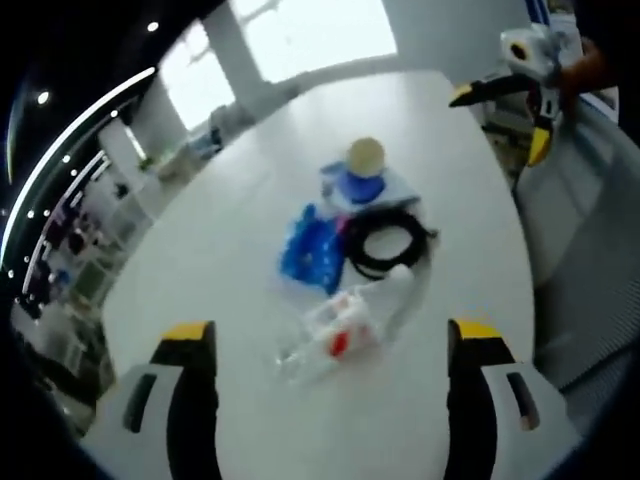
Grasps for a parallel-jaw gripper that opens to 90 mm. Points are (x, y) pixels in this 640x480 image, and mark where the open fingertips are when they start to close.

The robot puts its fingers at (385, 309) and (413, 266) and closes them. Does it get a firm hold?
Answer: Yes

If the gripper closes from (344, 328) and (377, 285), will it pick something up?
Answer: No

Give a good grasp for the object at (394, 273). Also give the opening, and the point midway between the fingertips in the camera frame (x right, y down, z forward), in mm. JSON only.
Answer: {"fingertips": [[388, 309], [411, 265]], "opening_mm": 61, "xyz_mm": [82, 59, 226]}

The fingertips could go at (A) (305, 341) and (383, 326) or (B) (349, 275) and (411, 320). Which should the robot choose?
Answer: A

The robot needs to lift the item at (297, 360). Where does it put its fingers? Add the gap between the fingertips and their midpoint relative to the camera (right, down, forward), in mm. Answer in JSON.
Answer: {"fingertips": [[313, 305], [366, 364]], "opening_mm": 90, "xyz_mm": [9, 100, 201]}

